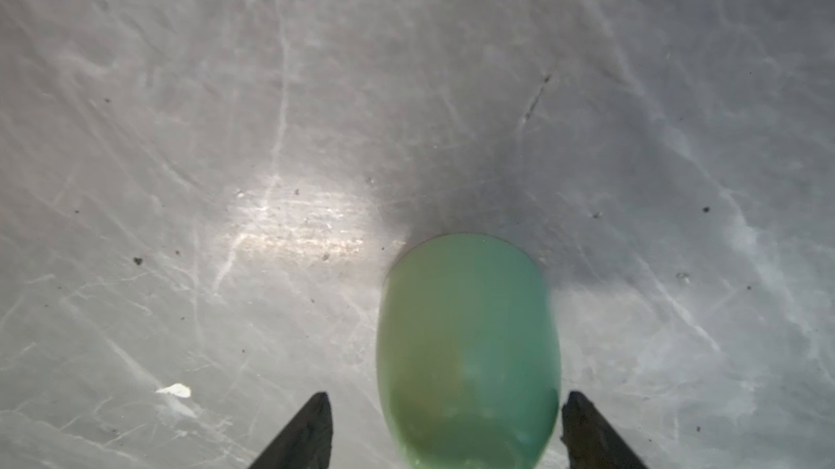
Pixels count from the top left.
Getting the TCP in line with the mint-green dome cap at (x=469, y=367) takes 0.5 centimeters right and 1.6 centimeters up.
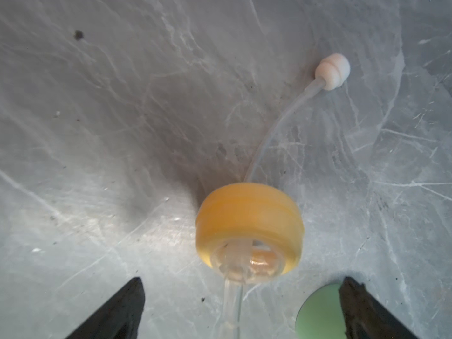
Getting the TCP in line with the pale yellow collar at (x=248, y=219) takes 0.3 centimeters right and 2.3 centimeters up.
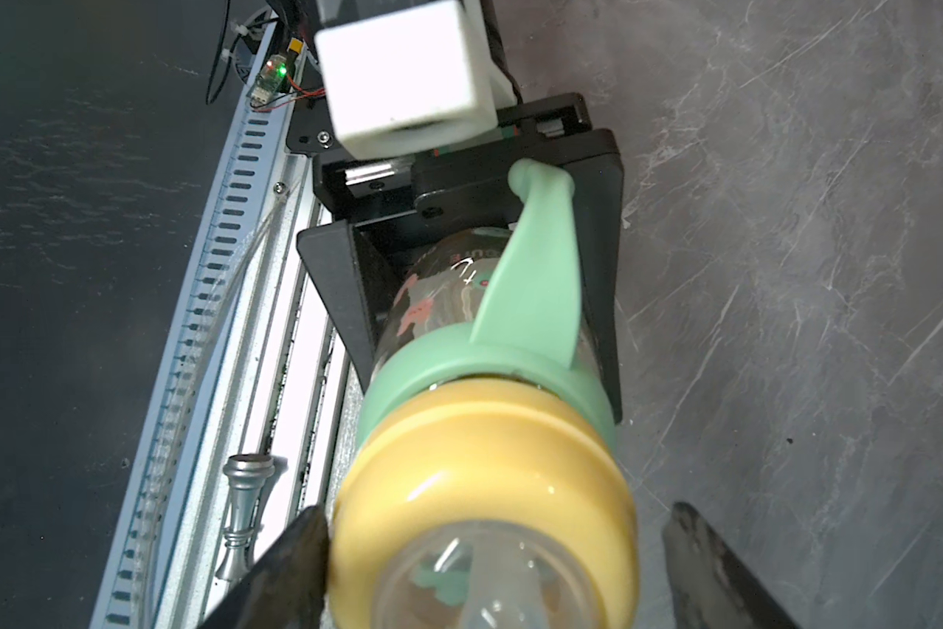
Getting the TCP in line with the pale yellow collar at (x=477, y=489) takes 0.4 centimeters left and 2.0 centimeters up.
